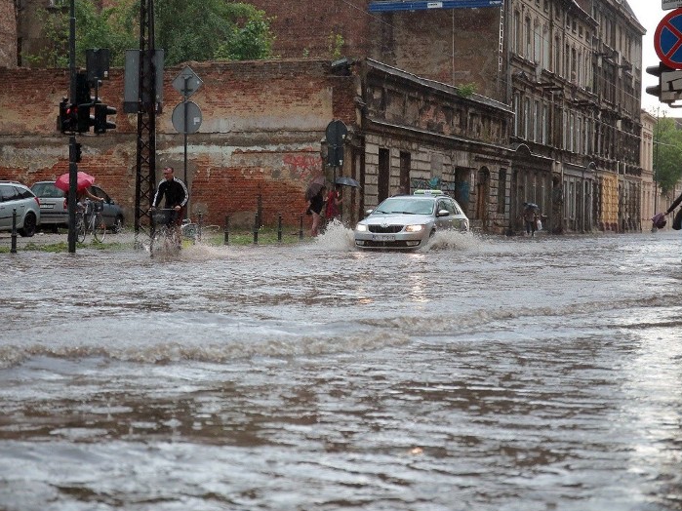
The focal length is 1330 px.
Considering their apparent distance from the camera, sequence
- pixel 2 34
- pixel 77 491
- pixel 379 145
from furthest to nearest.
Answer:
pixel 2 34, pixel 379 145, pixel 77 491

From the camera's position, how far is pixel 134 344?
8591mm

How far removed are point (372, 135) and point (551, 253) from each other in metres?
13.7

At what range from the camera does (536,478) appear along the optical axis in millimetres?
4690

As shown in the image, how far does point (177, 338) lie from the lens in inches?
354

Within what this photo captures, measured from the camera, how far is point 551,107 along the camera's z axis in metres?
69.8

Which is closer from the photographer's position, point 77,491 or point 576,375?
point 77,491

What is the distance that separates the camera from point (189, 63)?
4311 centimetres

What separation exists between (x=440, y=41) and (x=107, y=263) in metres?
36.8

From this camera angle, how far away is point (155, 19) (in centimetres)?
5463

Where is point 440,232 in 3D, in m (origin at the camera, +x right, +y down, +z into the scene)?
(2.24, -0.52, 29.94)

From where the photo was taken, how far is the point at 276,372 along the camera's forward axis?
7.66 m

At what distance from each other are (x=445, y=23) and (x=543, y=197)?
1628 centimetres

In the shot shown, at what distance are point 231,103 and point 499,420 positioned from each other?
121ft

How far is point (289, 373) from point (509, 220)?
54198 millimetres

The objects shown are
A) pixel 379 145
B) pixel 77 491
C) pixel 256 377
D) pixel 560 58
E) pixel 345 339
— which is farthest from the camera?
pixel 560 58

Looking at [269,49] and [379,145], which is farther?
[269,49]

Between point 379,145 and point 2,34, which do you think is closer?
point 379,145

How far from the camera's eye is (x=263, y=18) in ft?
188

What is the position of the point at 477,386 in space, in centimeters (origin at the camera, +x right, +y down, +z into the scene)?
(74, 71, 719)

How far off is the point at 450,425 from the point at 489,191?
2049 inches

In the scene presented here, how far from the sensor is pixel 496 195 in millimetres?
58828

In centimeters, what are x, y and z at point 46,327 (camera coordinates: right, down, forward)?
(-214, 52, 967)
